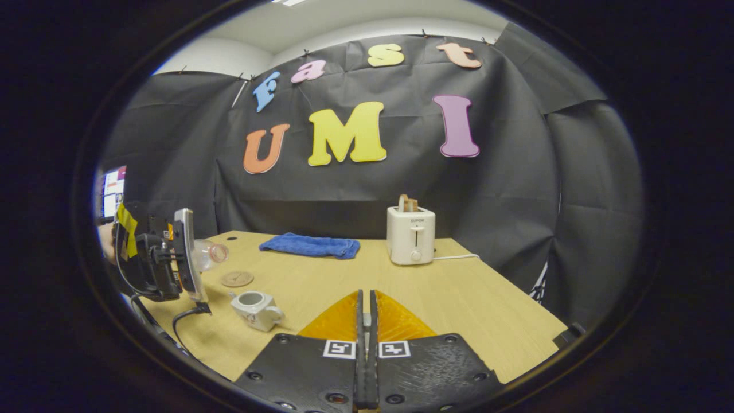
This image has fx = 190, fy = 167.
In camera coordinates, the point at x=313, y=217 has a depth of 31.8 inches.
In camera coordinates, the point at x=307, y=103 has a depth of 31.1 inches.
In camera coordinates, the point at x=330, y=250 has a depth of 23.4 inches.
